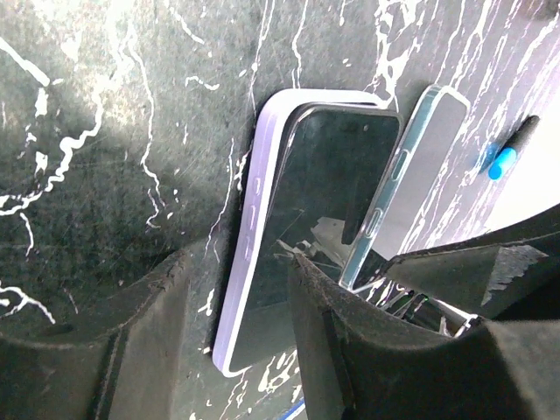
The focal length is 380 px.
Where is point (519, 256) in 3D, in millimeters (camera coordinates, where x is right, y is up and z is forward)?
(120, -24, 202)

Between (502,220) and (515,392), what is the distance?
740 millimetres

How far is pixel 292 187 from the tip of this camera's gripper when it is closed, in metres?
0.04

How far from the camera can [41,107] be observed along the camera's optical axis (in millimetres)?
85

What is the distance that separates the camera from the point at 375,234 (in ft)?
0.87

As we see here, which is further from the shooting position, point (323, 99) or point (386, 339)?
point (323, 99)

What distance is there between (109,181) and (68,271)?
0.03m

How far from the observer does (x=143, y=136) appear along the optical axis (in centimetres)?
10.9

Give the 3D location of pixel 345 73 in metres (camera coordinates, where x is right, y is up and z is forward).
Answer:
(0.028, 0.060, 0.170)

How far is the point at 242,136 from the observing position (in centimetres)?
14.1

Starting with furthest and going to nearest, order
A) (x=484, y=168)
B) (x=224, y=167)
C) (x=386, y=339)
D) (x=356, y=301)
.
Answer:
(x=484, y=168), (x=224, y=167), (x=356, y=301), (x=386, y=339)

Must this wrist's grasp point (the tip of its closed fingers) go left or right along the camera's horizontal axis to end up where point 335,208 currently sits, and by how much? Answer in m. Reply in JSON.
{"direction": "right", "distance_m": 0.043}

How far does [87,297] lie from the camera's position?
0.12 meters

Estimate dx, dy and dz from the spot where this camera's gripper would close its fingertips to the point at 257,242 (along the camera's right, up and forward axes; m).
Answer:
(0.007, 0.006, 0.010)

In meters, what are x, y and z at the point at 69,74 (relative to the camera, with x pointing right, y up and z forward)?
(-0.051, 0.033, 0.087)

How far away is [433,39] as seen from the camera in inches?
8.54

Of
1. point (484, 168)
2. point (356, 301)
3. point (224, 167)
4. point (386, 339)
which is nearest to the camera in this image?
point (386, 339)

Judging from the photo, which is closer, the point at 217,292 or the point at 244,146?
the point at 244,146

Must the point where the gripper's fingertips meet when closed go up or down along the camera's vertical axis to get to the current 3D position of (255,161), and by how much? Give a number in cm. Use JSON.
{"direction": "up", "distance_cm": 3.8}

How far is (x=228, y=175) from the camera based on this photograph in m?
0.14

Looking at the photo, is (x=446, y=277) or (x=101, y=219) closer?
(x=101, y=219)

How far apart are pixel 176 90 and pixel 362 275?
222 mm

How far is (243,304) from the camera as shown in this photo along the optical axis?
173mm

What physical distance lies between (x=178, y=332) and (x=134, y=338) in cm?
5.2

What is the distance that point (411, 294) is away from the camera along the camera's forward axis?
1.581 ft

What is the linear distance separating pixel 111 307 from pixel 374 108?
133mm

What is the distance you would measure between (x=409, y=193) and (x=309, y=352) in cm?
20.0
